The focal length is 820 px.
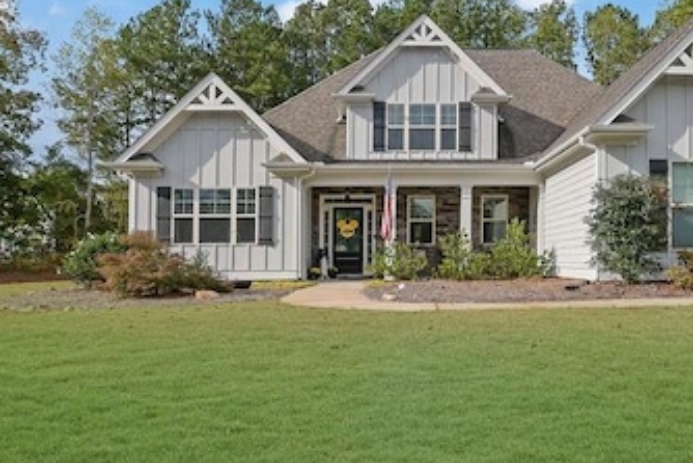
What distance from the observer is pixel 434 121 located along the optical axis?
2063 cm

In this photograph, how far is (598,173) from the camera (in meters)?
15.4

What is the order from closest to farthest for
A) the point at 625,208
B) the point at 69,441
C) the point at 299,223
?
the point at 69,441 → the point at 625,208 → the point at 299,223

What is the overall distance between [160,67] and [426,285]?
28242 mm

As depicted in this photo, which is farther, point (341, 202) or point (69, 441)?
point (341, 202)

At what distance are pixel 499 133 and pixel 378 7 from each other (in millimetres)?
24589

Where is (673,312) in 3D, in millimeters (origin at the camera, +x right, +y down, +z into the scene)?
(4460, 1115, 10855)

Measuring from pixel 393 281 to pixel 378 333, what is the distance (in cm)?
820

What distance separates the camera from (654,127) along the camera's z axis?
1516 cm

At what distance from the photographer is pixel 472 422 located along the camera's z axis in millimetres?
5614

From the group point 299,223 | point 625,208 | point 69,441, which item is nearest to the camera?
point 69,441

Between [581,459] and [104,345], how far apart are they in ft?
20.1

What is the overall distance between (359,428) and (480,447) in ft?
2.94

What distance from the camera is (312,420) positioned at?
584cm

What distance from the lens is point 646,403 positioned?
19.5 feet

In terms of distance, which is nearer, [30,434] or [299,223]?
[30,434]

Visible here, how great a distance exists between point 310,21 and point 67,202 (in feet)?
62.5

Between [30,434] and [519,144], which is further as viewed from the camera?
[519,144]

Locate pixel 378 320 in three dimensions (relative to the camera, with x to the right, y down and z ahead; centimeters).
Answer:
(45, 119, 1111)

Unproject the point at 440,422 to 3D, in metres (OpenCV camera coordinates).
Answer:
(0.65, 1.30, 5.65)

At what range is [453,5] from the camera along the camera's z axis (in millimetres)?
42137

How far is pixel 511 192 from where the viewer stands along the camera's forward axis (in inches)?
847

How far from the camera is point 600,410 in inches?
229
